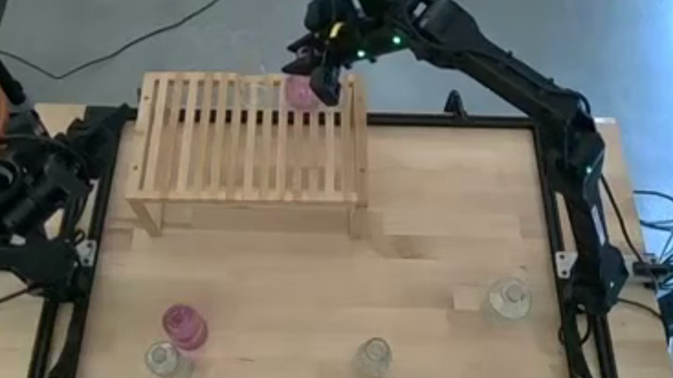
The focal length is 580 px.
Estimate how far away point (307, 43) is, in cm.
88.6
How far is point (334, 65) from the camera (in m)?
0.838
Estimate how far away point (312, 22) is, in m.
0.778
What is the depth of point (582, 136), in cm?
76.4
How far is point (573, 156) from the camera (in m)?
0.751
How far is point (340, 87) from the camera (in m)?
0.835
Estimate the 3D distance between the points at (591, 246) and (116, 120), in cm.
69.3
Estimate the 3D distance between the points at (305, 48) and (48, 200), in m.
0.434
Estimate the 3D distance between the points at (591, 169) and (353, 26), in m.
0.372
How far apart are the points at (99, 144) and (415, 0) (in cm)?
43.4
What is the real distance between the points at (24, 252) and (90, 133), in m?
0.339
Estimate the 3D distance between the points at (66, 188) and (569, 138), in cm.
62.5
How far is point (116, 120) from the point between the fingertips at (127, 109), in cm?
2.0
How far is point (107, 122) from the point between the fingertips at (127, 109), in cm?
2.9
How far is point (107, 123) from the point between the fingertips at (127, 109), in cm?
3.0
